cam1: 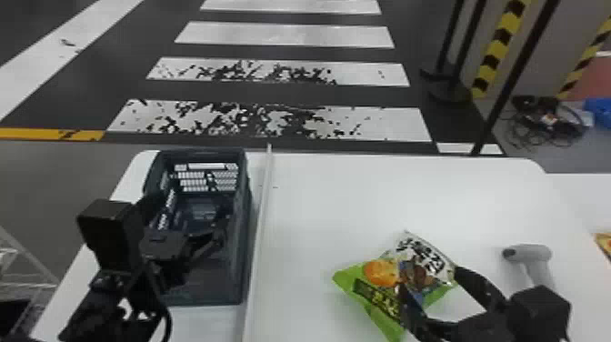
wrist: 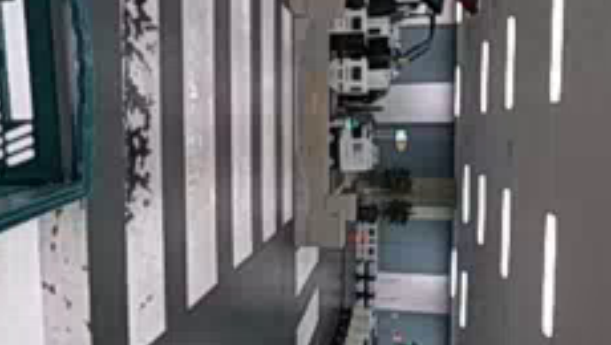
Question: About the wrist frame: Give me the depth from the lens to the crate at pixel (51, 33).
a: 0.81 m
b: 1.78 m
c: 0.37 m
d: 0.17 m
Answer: c: 0.37 m

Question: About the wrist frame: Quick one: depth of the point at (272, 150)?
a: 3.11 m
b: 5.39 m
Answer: b: 5.39 m

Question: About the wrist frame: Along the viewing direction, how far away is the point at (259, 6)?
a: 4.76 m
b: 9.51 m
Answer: a: 4.76 m

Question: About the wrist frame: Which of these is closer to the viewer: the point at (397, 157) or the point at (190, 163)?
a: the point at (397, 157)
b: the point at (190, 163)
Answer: b: the point at (190, 163)

